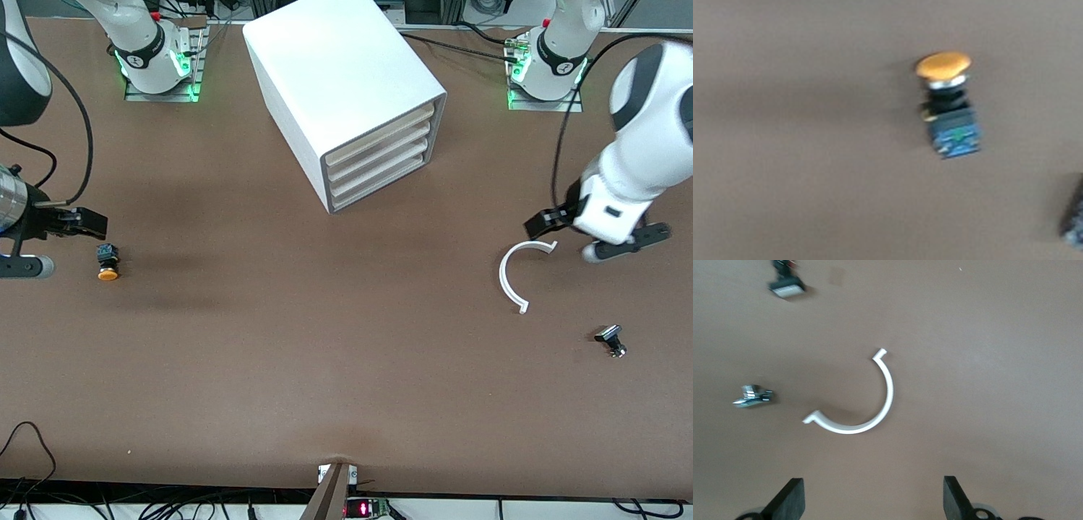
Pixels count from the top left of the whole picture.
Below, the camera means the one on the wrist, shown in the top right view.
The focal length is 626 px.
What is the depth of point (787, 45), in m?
0.50
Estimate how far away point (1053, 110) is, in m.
0.53
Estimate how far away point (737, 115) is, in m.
0.52
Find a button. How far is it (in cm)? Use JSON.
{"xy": [948, 100], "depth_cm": 49.3}
